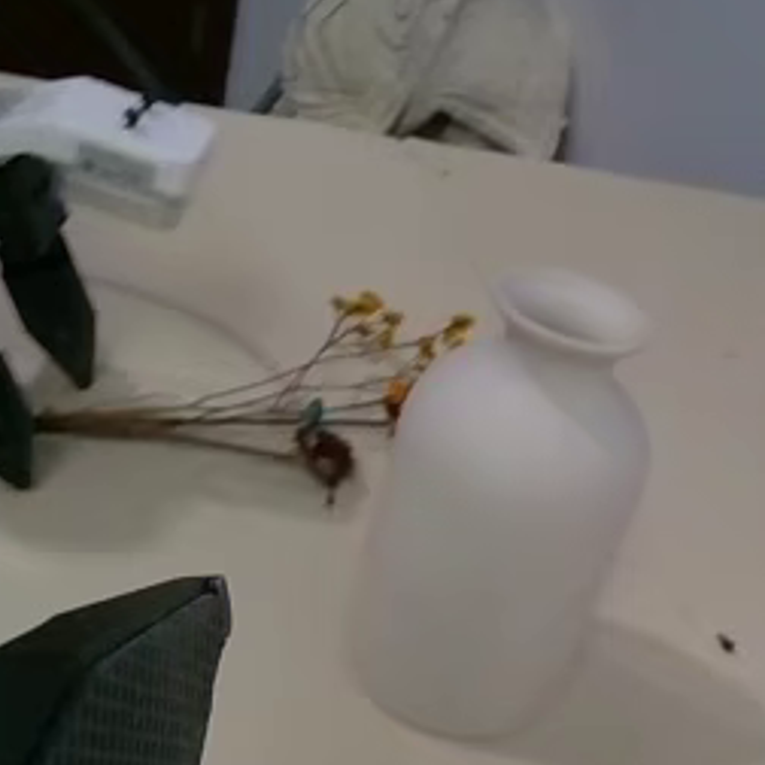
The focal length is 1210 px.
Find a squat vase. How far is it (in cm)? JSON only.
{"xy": [496, 514], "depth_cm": 34.1}
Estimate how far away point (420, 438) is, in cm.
35.2
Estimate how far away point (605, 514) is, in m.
0.350
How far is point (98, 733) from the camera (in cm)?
7.5
